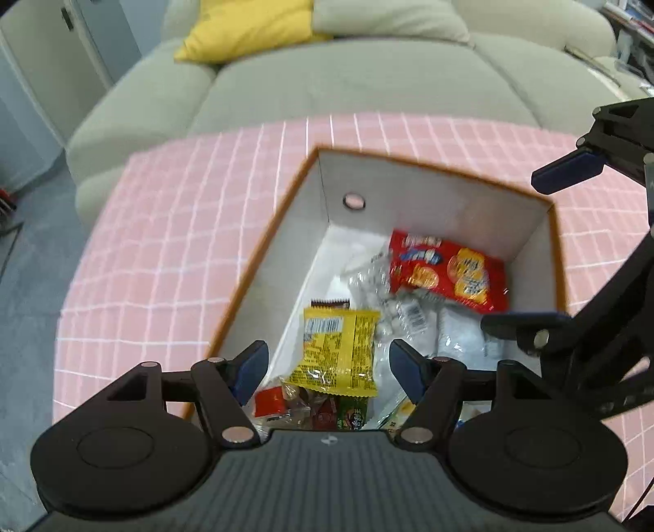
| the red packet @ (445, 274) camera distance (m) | 0.243 |
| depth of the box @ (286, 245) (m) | 0.235 |
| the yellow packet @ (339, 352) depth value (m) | 0.218 |
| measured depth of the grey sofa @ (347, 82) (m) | 0.486 |
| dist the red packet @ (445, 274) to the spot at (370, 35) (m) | 0.677 |
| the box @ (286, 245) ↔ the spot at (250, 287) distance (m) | 0.056 |
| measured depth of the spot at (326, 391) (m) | 0.201 |
